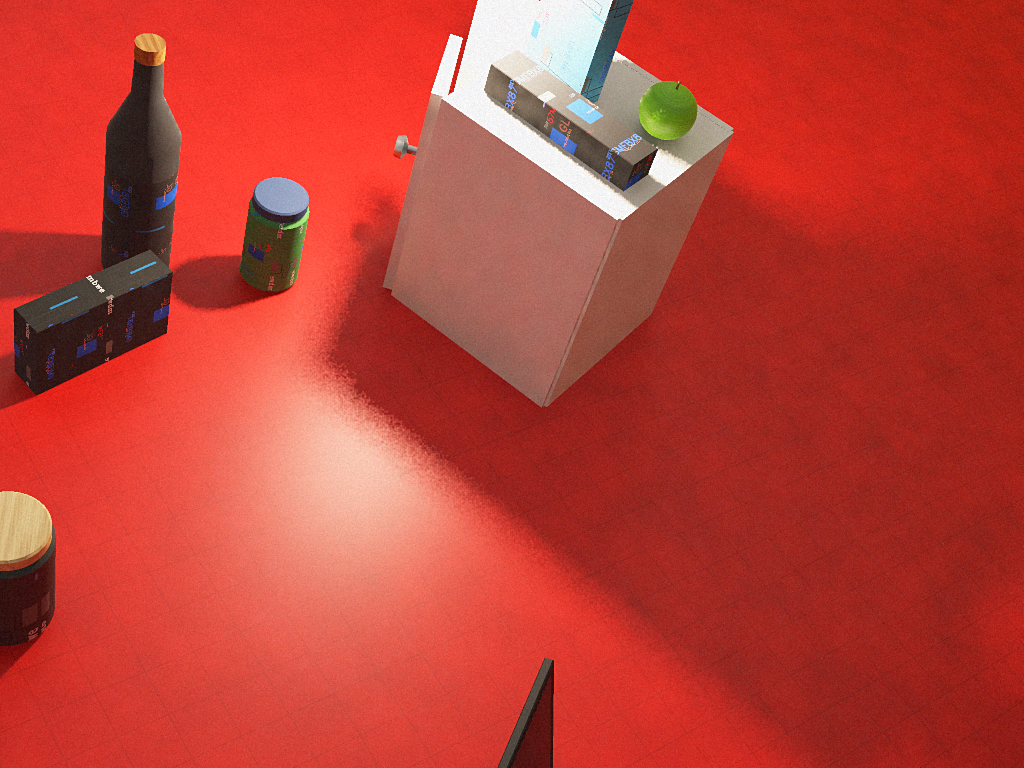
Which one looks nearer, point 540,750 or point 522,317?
point 540,750

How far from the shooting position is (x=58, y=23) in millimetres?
1857

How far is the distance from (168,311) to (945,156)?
123.1 centimetres

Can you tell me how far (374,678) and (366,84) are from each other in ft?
2.963

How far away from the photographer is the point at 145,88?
1422mm

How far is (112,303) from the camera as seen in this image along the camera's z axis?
144.9 cm

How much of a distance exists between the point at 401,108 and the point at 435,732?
36.04 inches

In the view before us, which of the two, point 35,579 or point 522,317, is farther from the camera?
point 522,317

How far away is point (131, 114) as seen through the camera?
144.2 centimetres

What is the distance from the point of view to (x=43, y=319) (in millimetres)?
1404

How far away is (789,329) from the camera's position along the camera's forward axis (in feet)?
5.948

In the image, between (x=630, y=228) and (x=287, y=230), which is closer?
(x=630, y=228)

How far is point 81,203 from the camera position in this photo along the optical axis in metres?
1.655

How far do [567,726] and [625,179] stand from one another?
1.772 ft

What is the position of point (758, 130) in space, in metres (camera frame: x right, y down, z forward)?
(0.360, -0.371, 2.084)

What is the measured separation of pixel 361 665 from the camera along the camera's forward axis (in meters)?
1.349

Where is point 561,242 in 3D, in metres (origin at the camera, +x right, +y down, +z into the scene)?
(0.051, -0.146, 1.471)
